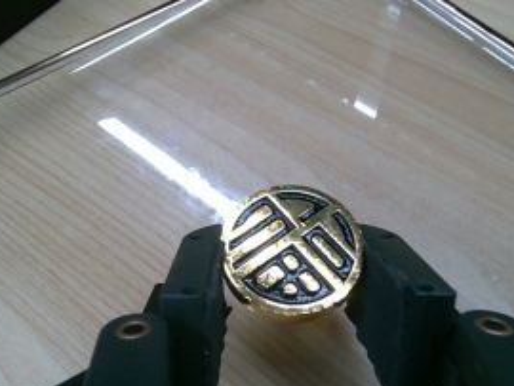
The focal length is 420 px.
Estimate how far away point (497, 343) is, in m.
0.062
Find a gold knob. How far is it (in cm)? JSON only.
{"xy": [290, 232], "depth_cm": 8.6}
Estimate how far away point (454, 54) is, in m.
0.164
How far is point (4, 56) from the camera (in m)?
0.181
